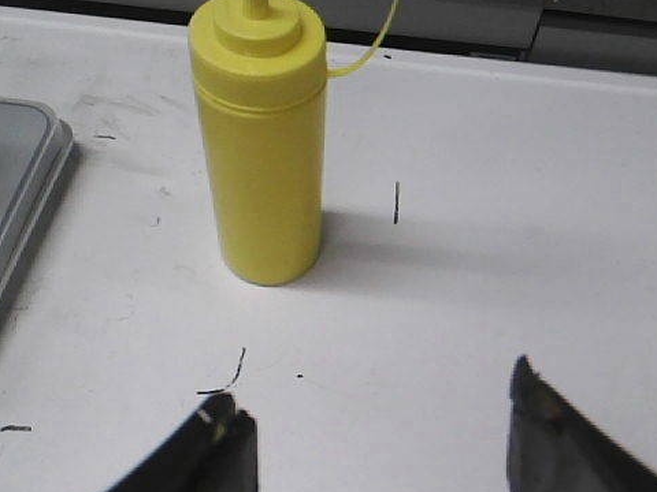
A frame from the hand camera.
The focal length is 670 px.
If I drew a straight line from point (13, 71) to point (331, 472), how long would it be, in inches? 15.0 inches
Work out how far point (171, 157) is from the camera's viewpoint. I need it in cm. 47.8 centimeters
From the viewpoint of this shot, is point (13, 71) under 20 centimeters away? no
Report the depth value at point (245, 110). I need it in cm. 30.1 centimeters
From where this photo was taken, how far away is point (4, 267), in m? 0.390 meters
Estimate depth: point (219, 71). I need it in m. 0.290 meters
